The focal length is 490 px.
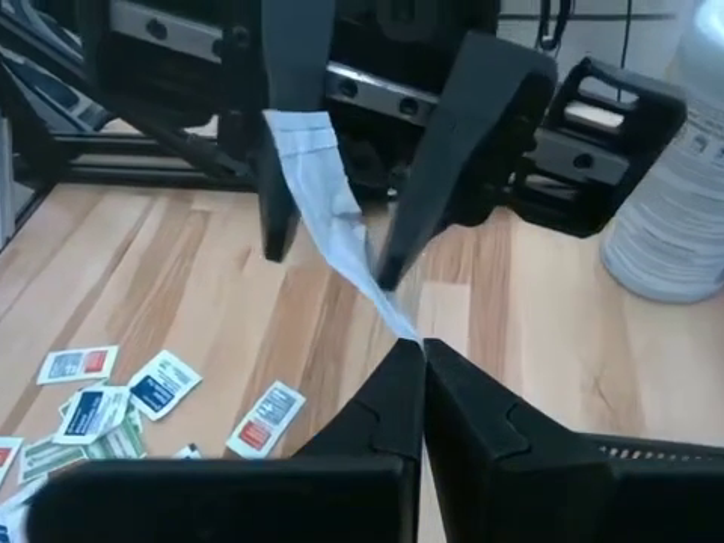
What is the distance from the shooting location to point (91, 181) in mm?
587

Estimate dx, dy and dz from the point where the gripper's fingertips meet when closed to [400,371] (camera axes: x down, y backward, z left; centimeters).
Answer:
(-0.1, 2.2, 0.7)

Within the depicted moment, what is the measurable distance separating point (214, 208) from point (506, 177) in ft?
1.450

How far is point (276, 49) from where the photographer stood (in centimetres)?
12.6

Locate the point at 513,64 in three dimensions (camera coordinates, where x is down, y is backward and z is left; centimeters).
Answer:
(-5.6, -13.0, -4.1)

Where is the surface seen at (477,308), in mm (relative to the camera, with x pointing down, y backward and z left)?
(32, -426, -101)

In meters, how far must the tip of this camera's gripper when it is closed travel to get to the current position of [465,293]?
0.339

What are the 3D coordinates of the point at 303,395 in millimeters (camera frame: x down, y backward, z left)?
(99, -392, 46)

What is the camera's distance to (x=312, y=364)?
0.409 m

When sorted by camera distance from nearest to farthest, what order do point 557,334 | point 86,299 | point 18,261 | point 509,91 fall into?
point 509,91
point 557,334
point 86,299
point 18,261

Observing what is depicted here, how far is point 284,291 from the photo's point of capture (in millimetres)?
460

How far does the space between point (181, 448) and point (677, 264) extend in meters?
0.408

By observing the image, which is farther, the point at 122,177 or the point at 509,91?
the point at 122,177

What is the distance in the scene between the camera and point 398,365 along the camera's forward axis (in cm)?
8.9

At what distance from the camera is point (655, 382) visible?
367mm

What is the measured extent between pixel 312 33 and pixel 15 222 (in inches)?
22.22

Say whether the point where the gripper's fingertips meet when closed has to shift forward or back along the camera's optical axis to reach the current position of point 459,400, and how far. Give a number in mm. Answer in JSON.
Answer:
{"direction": "back", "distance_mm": 35}

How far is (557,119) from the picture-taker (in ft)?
0.527

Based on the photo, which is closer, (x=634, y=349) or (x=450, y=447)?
(x=450, y=447)

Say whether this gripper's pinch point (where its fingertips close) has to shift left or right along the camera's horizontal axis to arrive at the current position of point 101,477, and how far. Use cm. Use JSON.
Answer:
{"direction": "left", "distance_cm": 3.2}

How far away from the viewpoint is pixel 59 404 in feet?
1.339

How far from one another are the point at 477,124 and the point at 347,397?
0.973 feet

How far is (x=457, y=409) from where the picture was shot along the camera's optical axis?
0.073 meters

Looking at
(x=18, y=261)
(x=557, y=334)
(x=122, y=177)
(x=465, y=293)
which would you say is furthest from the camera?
(x=122, y=177)

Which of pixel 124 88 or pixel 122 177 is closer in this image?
pixel 124 88

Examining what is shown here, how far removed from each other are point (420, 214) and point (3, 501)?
412 mm

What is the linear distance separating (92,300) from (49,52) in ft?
0.770
